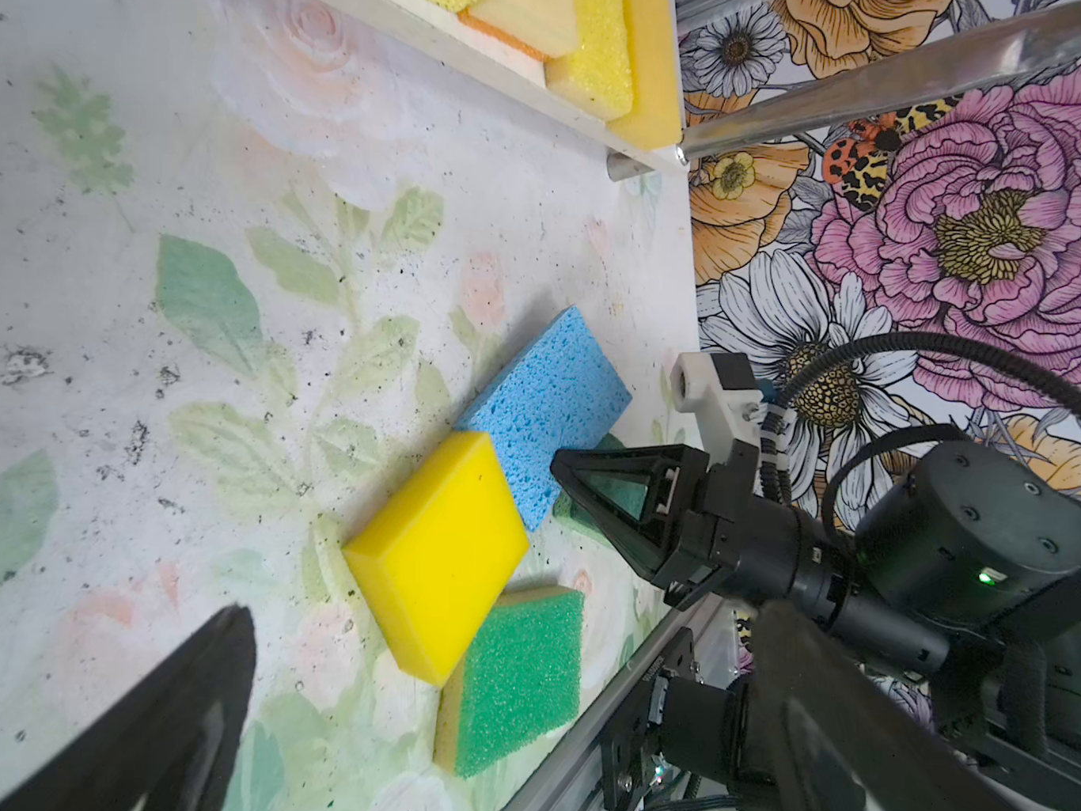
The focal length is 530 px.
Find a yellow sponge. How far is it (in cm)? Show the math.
Location: (434, 558)
Edge pixels: (381, 628), (510, 492)
Span in pixels = sqrt((510 - 381)^2 + (628 - 492)^2) = 187 px
Real span ≈ 8.5 cm
Distance from the camera = focal length * real span / span in pixels = 530 * 8.5 / 187 = 24.1 cm
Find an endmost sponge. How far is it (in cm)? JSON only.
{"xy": [650, 126], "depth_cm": 34.1}
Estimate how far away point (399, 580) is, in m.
0.220
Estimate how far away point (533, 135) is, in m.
0.385
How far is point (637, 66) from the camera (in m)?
0.321
